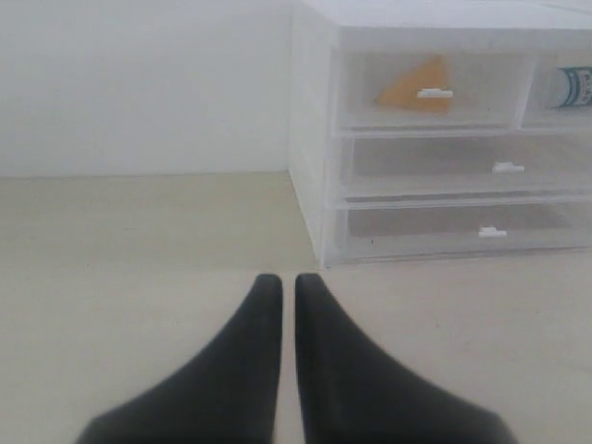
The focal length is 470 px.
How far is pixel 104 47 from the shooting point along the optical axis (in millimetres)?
568

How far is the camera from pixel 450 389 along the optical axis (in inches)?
12.89

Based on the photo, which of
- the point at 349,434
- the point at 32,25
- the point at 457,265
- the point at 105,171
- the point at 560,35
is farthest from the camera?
the point at 105,171

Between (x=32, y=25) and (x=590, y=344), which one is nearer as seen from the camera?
(x=590, y=344)

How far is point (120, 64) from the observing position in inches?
22.87

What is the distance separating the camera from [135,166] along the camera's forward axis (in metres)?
0.647

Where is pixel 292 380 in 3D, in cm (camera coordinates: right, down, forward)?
(-0.2, 10.6, 32.8)

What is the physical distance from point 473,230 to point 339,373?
0.455 meters

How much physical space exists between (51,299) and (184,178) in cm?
26.1

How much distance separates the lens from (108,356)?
343 millimetres

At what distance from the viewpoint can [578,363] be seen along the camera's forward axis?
1.168 ft

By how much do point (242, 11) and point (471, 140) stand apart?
1.052 feet

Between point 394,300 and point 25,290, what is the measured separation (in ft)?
1.020

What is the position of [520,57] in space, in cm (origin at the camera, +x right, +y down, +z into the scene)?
(19.6, -14.3, 41.3)

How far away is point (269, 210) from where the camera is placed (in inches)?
21.63

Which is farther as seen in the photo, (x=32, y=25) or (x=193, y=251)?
(x=32, y=25)

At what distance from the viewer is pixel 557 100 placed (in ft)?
1.456

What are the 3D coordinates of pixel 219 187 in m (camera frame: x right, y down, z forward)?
(-0.098, -0.044, 0.601)

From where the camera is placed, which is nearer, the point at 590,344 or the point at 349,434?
the point at 349,434

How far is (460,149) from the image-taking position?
451 millimetres

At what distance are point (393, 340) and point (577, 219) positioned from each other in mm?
275

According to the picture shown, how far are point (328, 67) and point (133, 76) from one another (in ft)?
1.010

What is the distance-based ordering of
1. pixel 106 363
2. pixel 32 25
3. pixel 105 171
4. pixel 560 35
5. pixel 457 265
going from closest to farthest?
1. pixel 106 363
2. pixel 560 35
3. pixel 457 265
4. pixel 32 25
5. pixel 105 171
